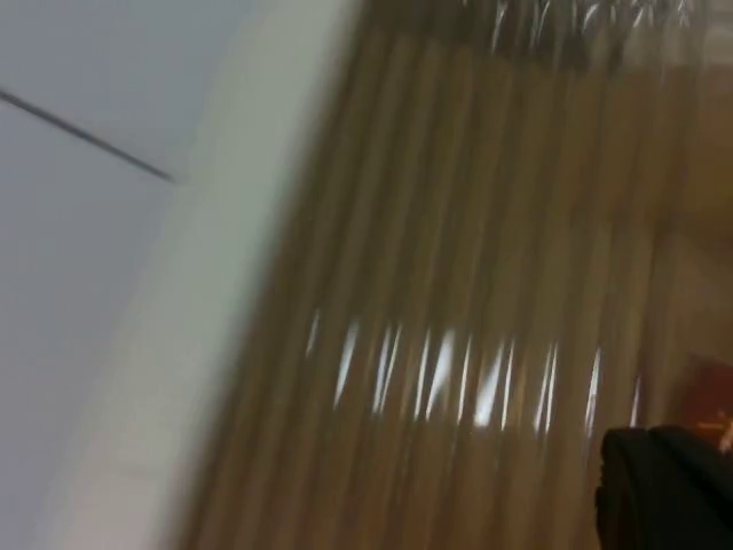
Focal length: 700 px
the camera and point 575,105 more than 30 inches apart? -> No
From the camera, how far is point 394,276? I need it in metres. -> The depth is 0.416 metres.
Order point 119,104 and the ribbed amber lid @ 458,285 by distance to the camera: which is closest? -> That would be point 119,104.
